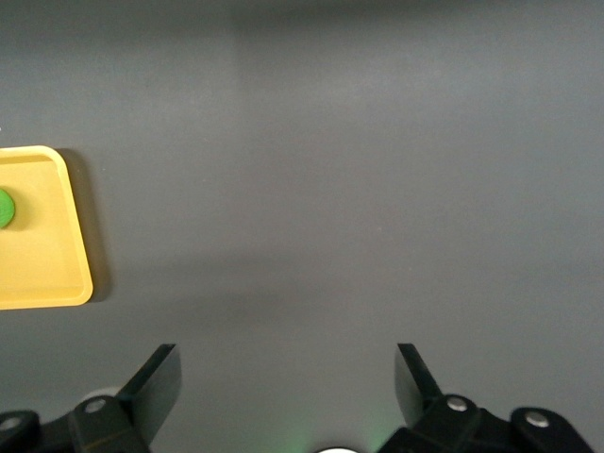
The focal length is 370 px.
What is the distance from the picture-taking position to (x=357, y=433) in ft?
2.253

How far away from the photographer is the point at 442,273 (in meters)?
0.607

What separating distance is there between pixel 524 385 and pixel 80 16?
3.108 ft

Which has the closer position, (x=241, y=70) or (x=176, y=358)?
(x=176, y=358)

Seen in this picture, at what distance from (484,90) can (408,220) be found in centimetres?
22.3

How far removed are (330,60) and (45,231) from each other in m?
0.548

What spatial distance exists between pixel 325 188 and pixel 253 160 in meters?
0.121

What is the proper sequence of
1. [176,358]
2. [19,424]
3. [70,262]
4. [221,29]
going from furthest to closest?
[70,262]
[221,29]
[176,358]
[19,424]

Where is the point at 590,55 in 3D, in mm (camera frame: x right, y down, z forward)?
(412, -249, 522)

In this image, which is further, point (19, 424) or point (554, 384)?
point (554, 384)

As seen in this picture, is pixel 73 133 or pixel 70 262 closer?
pixel 73 133

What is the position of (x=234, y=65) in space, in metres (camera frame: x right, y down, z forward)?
(-0.105, -0.243, 0.545)

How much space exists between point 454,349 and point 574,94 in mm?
445

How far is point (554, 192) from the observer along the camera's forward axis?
568 millimetres

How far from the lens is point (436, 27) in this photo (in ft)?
1.712

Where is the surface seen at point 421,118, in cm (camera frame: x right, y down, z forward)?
(17.7, -16.6, 55.1)

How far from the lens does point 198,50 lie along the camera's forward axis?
0.542 metres

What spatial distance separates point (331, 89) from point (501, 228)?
349 millimetres

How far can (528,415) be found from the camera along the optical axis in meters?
0.098

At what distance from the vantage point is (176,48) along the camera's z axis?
54.3 centimetres

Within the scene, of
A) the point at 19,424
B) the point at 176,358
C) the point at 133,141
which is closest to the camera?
the point at 19,424

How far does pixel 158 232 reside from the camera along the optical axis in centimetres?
61.0

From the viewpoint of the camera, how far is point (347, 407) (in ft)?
2.211
